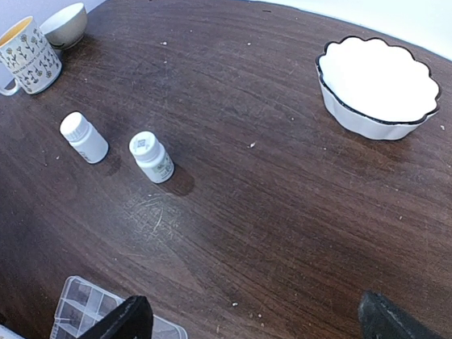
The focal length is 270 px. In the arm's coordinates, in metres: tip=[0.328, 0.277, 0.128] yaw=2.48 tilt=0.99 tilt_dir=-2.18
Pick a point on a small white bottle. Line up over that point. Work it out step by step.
Small white bottle: at (152, 158)
Where the gripper would land: (268, 319)
Gap right in the image ≈ -0.095 m
Gap up in the image ≈ 0.127 m
Image right, in the arm's axes = (cos(yaw), sin(yaw)) = (cos(2.48), sin(2.48)) = (-0.789, 0.614)
Image up, in the arm's axes = (-sin(yaw), cos(yaw)) = (-0.614, -0.789)
Move = gap right × image right + gap up × image up = -0.095 × (-0.789, 0.614) + 0.127 × (-0.614, -0.789) = (-0.003, -0.159) m
New position = tip + move = (0.328, 0.277) + (-0.003, -0.159) = (0.325, 0.118) m
Length of the move = √((-0.003)² + (-0.159)²) = 0.159 m
Already lined up (within 0.02 m)? 0.159 ≥ 0.02, so no
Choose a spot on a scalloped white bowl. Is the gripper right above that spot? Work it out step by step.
Scalloped white bowl: at (380, 92)
Where the gripper would land: (268, 319)
Gap right in the image ≈ 0.140 m
Gap up in the image ≈ 0.222 m
Image right, in the arm's axes = (cos(yaw), sin(yaw)) = (cos(2.48), sin(2.48)) = (-0.789, 0.614)
Image up, in the arm's axes = (-sin(yaw), cos(yaw)) = (-0.614, -0.789)
Move = gap right × image right + gap up × image up = 0.140 × (-0.789, 0.614) + 0.222 × (-0.614, -0.789) = (-0.247, -0.089) m
New position = tip + move = (0.328, 0.277) + (-0.247, -0.089) = (0.081, 0.188) m
Length of the move = √((-0.247)² + (-0.089)²) = 0.263 m
Lined up (within 0.02 m)? 0.263 ≥ 0.02, so no
